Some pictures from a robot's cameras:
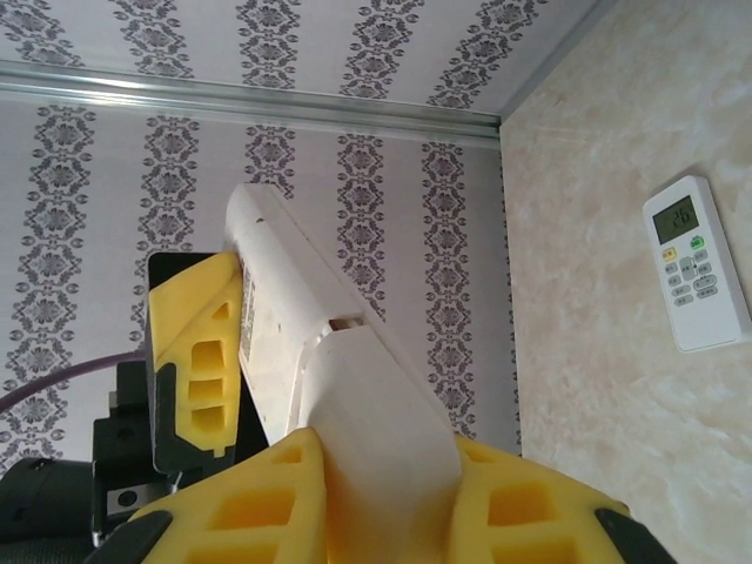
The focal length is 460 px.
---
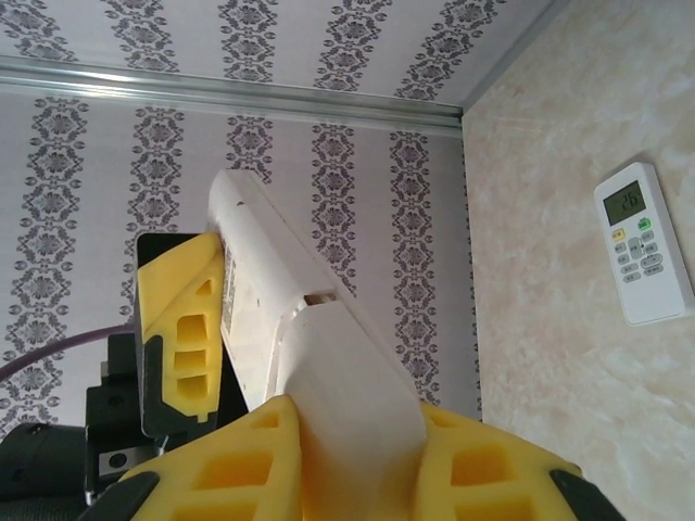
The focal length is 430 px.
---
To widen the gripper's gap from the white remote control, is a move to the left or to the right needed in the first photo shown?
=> left
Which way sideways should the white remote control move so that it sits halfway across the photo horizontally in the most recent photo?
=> left
